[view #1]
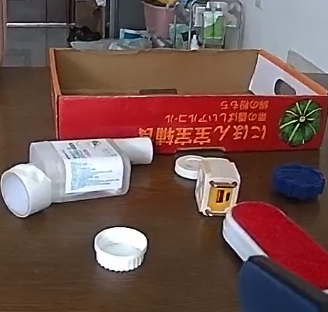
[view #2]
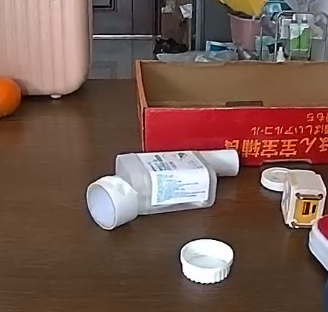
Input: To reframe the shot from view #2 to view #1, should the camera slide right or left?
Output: right
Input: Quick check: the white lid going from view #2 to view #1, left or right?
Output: left
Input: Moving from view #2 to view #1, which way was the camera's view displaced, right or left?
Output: right
